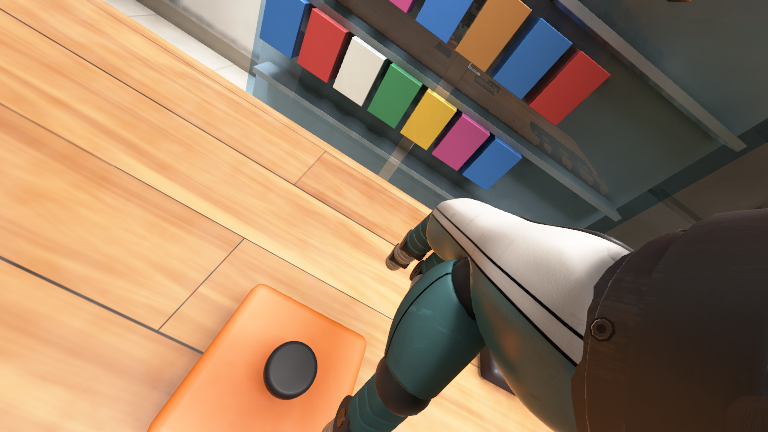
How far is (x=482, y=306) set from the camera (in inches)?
2.81

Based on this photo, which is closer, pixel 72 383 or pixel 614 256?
pixel 614 256

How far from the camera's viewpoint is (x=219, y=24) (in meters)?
1.961

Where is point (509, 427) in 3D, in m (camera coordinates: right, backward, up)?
(0.184, -0.401, -0.311)

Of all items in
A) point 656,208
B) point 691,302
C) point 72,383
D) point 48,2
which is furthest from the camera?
point 656,208

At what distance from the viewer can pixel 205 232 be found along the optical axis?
1.174ft

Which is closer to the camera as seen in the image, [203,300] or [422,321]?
[422,321]

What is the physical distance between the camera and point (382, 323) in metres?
0.403

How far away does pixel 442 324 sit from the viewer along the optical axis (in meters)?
0.083

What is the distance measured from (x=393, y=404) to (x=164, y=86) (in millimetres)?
619

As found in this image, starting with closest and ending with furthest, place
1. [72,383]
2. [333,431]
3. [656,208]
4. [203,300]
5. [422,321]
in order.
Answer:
[422,321] → [333,431] → [72,383] → [203,300] → [656,208]

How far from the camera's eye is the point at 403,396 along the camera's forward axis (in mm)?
93

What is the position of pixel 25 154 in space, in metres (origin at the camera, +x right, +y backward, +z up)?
(-0.410, -0.312, 0.070)

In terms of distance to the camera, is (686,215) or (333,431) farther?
(686,215)

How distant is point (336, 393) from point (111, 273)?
26.5 cm

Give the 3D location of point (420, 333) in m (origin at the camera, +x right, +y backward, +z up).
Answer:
(0.012, -0.087, -0.037)

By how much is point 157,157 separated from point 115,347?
0.846 feet

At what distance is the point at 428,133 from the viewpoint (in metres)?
1.237

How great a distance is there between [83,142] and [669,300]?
541mm

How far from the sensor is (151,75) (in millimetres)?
479

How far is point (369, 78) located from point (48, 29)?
2.979 ft

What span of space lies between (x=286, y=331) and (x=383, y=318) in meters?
0.190

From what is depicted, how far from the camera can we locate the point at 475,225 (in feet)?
0.312
